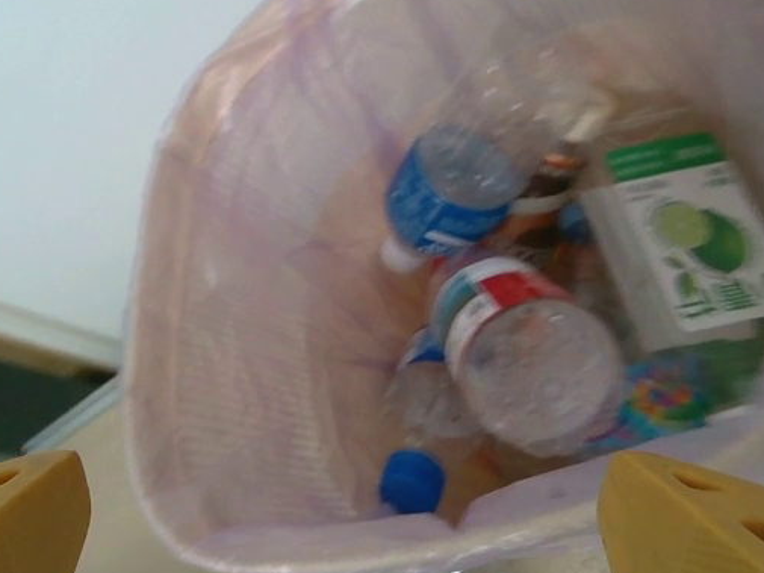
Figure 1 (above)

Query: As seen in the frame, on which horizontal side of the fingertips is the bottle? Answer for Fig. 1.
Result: right
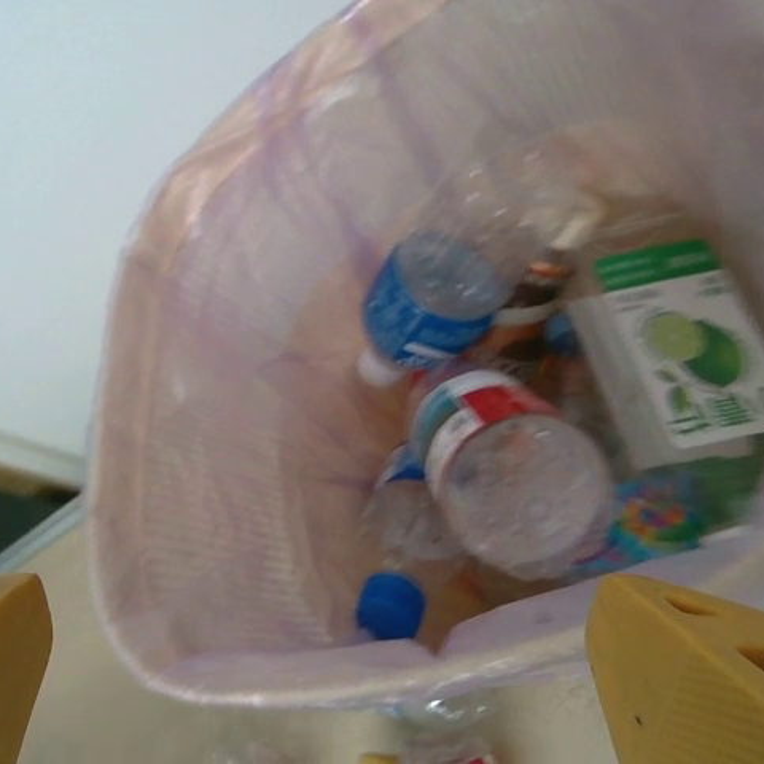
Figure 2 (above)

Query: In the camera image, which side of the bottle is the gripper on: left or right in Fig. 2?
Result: left
